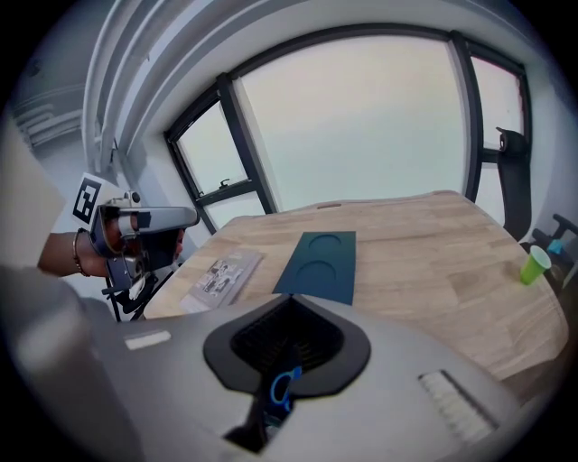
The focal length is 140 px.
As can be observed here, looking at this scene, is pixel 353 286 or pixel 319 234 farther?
pixel 319 234

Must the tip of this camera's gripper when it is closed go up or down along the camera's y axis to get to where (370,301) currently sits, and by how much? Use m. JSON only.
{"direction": "down", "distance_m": 0.100}

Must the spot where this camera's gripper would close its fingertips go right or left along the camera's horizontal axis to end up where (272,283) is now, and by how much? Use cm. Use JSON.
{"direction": "left", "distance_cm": 4.5}

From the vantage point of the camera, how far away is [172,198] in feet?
3.76

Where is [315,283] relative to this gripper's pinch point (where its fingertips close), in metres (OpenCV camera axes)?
(0.054, 0.054, 0.140)

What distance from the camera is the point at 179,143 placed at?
1066 millimetres

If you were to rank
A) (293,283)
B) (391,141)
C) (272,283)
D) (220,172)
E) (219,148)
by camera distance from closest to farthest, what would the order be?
(293,283)
(272,283)
(391,141)
(219,148)
(220,172)

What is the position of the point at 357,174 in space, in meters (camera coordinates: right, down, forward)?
(0.466, -0.376, 0.866)

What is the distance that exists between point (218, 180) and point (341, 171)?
116.2 centimetres

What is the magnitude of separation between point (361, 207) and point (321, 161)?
51.1cm

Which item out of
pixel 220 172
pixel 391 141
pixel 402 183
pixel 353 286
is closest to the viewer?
pixel 353 286

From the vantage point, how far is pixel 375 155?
75.8cm

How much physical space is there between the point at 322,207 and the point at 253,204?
756 mm

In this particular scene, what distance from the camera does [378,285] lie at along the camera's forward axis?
0.26 metres

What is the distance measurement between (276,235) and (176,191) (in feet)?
4.56

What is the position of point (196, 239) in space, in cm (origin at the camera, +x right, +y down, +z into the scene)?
(-110.0, 13.7, 139.2)

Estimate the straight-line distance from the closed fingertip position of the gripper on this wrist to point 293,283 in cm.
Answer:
16.7

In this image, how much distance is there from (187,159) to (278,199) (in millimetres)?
1140

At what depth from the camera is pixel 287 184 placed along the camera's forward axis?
106.8 centimetres

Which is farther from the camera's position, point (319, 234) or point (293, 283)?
point (319, 234)

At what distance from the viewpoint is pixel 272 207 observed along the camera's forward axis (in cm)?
114.3

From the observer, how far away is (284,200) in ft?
3.82

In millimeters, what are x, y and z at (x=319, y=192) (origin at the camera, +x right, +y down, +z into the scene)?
(220, -275, 1027)

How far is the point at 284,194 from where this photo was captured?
1128 mm

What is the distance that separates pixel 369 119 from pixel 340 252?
898 mm

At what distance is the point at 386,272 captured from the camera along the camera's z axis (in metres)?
0.28

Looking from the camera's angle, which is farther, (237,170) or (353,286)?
(237,170)
